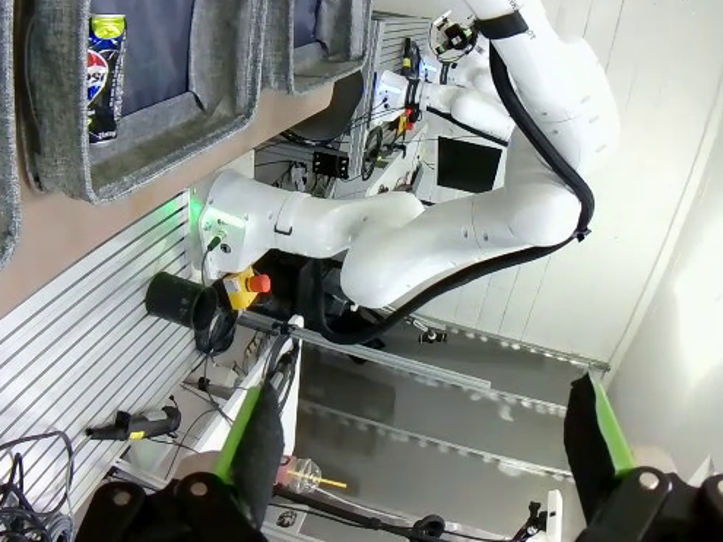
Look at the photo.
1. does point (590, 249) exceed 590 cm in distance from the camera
no
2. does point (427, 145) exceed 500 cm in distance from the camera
no
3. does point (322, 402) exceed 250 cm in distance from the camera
yes
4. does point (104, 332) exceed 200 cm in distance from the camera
no
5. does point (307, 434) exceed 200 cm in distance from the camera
yes
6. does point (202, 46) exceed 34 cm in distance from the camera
yes
